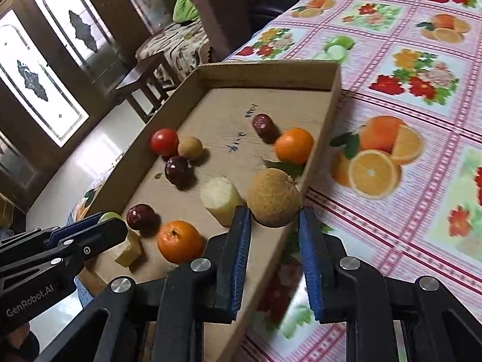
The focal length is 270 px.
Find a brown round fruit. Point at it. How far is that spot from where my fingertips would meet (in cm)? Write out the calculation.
Where the fingertips would meet: at (274, 218), depth ≈ 12.9 cm
Brown round fruit: at (274, 198), depth ≈ 11.1 cm
Ahead = object depth - fingertip depth = 11.1 - 12.9 = -1.8 cm
Right of the fingertips ≈ 0.0 cm
Down from the fingertips ≈ -1.4 cm
Distance = √(ahead² + right² + down²) = √((-1.8)² + 0.0² + (-1.4)²) = 2.3 cm
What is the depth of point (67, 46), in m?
2.094
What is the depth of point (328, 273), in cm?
7.1
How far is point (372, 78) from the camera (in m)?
0.286
